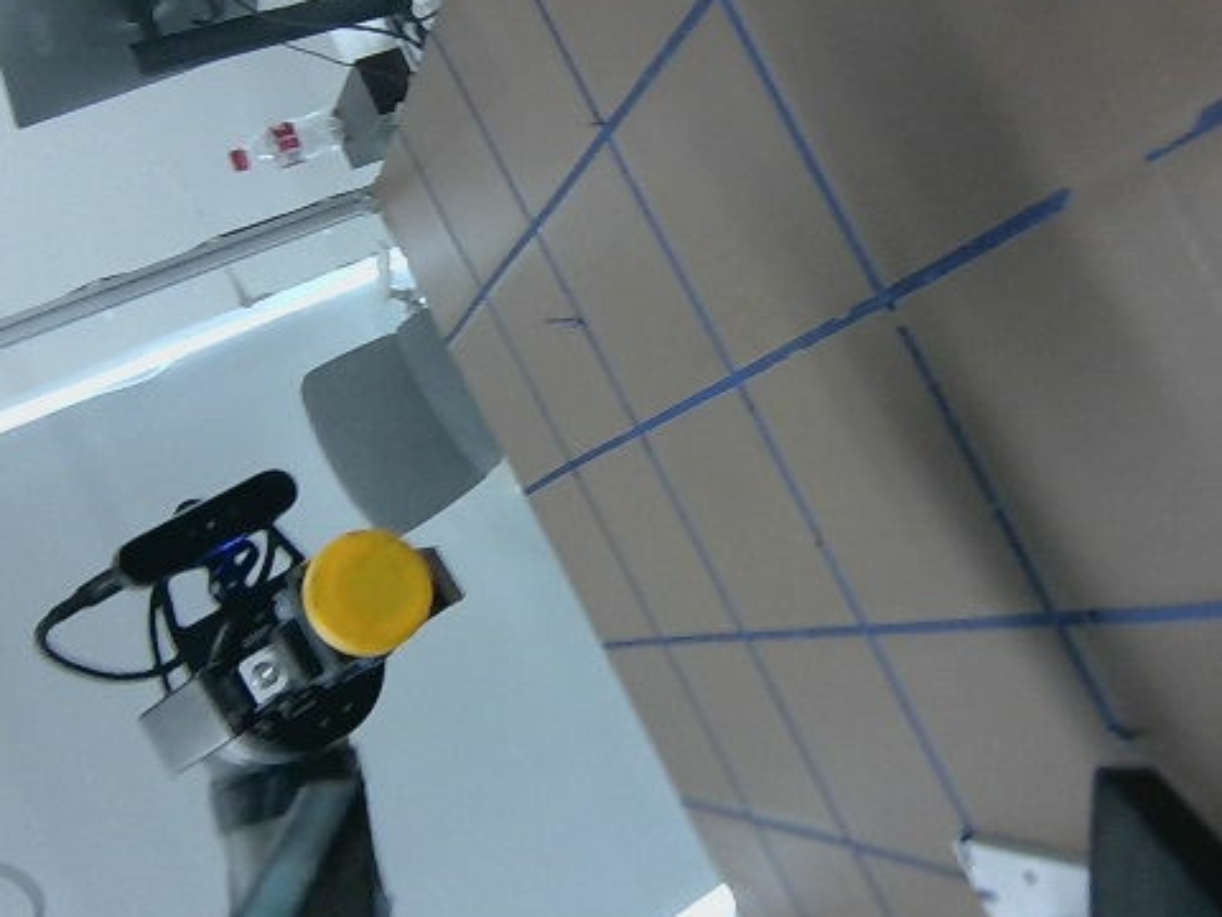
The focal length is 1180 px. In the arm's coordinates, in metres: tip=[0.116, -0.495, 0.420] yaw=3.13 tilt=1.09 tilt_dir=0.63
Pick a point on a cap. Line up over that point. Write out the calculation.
Cap: at (367, 587)
Spot straight below the gripper: right of the picture
Error right in the picture ≈ -0.213 m
Error up in the picture ≈ -0.164 m
Picture right, in the arm's axes = (cos(yaw), sin(yaw)) = (cos(3.13), sin(3.13)) = (-1.000, 0.012)
Picture up, in the arm's axes = (-sin(yaw), cos(yaw)) = (-0.012, -1.000)
Move = error right · picture right + error up · picture up = -0.213 · (-1.000, 0.012) + (-0.164) · (-0.012, -1.000) = (0.215, 0.161) m
New position = tip + move = (0.116, -0.495) + (0.215, 0.161) = (0.331, -0.334) m
Distance to move = √(0.215² + 0.161²) = 0.269 m
Lined up before the move (within 0.02 m)? 0.269 ≥ 0.02, so no
